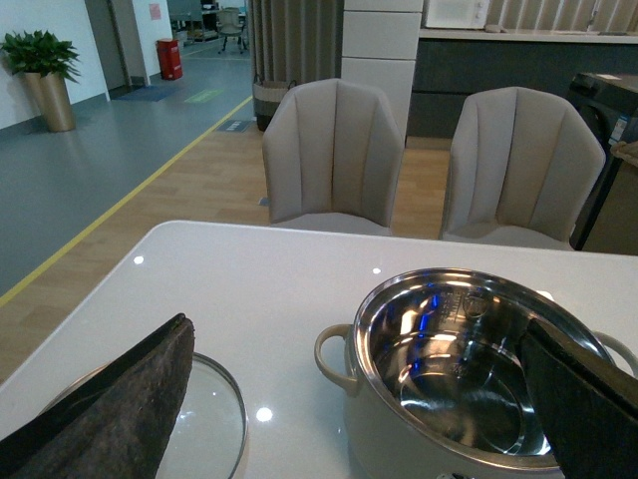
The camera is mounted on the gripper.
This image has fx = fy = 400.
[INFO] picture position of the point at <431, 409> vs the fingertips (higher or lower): lower
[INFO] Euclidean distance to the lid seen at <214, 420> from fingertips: 42.4 cm
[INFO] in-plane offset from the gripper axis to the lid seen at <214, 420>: left: 12.9 cm, down: 33.8 cm
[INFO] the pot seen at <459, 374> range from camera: 46.6 cm
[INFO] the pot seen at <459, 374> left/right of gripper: right
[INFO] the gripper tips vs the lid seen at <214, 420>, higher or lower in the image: higher
